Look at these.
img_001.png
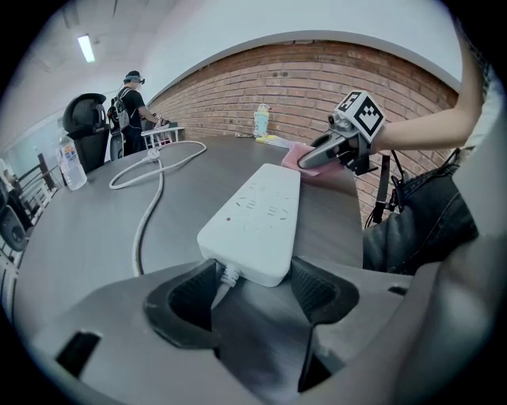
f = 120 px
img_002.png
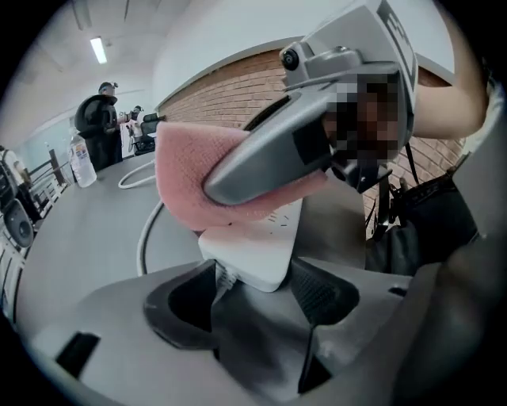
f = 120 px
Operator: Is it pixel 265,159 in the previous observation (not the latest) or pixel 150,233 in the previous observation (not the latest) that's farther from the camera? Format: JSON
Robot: {"estimate": "pixel 265,159 in the previous observation (not the latest)"}
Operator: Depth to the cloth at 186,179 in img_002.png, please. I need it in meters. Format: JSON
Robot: {"estimate_m": 0.085}
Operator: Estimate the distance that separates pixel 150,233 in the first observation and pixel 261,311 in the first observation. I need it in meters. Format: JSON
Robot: {"estimate_m": 0.151}
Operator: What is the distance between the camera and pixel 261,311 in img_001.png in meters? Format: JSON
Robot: {"estimate_m": 0.077}
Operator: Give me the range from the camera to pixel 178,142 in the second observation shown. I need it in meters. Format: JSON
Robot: {"estimate_m": 0.068}
